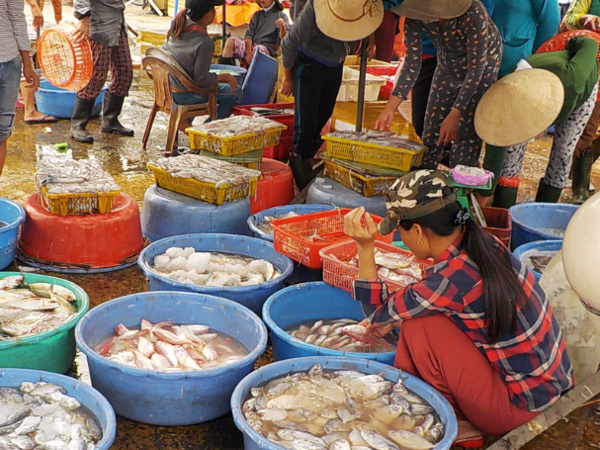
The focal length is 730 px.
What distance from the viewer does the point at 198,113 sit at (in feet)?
24.6

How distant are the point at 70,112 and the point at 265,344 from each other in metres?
6.33

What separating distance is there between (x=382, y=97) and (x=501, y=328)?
710cm

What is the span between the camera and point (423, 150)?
5.35m

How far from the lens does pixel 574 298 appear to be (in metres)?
3.62

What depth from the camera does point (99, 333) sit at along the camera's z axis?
3635 millimetres

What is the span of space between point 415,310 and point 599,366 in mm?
1573

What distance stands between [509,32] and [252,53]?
534 centimetres

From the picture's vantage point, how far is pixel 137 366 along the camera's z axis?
3.30m

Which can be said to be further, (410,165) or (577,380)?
(410,165)

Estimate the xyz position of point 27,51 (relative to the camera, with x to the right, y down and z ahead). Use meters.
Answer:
(-1.89, -1.20, 5.03)

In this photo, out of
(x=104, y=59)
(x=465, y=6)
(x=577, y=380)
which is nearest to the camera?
(x=577, y=380)

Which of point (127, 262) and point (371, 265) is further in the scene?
point (127, 262)

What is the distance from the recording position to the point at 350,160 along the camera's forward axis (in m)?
5.56

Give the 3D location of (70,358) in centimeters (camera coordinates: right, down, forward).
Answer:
(-115, 67, 360)

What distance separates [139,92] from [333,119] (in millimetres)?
4184

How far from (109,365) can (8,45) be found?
2.70 meters

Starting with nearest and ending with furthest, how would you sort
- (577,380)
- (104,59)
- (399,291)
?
1. (399,291)
2. (577,380)
3. (104,59)

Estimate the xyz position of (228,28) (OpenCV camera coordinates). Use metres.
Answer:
(-1.39, -3.79, 14.33)

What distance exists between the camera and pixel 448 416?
300cm

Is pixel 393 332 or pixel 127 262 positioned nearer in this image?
pixel 393 332

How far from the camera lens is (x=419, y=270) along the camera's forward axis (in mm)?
4227

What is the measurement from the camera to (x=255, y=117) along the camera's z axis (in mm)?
6348
